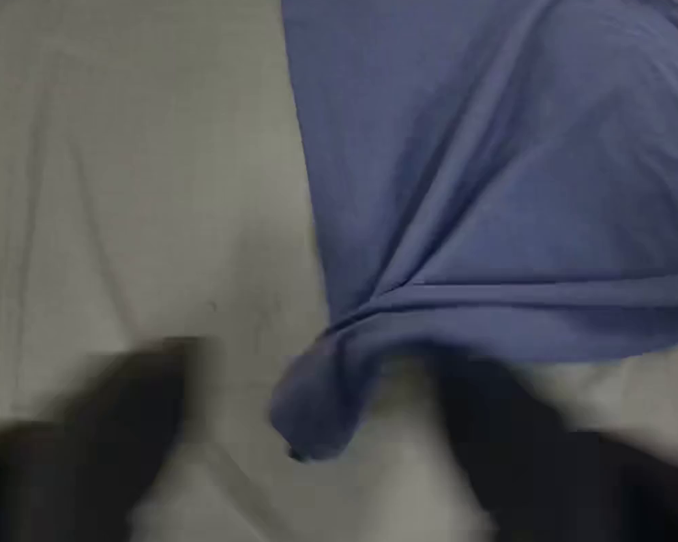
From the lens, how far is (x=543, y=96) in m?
0.216

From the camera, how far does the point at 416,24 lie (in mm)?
259

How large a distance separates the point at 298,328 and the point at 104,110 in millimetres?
205

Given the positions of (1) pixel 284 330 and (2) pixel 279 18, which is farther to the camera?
(2) pixel 279 18

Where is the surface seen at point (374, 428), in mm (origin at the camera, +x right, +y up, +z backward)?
(14, -64, -149)

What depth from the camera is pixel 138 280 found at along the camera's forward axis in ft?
0.571

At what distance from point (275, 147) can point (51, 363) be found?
16.8 cm

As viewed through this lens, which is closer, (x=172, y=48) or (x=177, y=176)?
(x=177, y=176)

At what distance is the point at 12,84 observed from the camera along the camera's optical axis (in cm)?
23.5

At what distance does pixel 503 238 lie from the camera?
18.0 centimetres

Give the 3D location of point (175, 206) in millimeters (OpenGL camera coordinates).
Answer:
(-87, 32, -191)

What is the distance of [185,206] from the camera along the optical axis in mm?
191

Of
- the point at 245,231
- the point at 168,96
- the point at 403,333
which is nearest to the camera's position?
the point at 403,333

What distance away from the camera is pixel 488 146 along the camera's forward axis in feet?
0.651

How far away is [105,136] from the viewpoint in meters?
0.210

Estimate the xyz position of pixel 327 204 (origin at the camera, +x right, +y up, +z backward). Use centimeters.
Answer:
(-0.6, 3.3, -19.3)

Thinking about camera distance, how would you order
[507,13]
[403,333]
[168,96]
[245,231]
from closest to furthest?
[403,333]
[245,231]
[168,96]
[507,13]

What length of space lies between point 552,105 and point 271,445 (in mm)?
251

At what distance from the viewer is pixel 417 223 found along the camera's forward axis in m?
0.181

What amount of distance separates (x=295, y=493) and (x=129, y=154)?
203 mm

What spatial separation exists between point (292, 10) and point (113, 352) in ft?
0.942

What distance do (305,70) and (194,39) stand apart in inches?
4.17

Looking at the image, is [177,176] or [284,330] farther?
[177,176]
